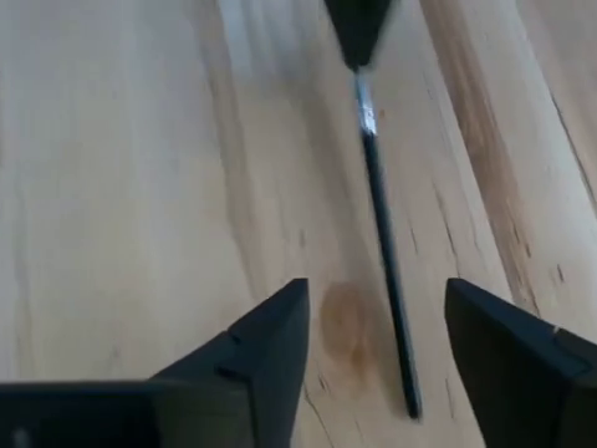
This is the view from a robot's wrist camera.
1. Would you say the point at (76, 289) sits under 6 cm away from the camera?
No
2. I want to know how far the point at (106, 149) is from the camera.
Around 16.6 cm
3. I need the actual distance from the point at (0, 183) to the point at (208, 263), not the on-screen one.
Around 8.5 cm
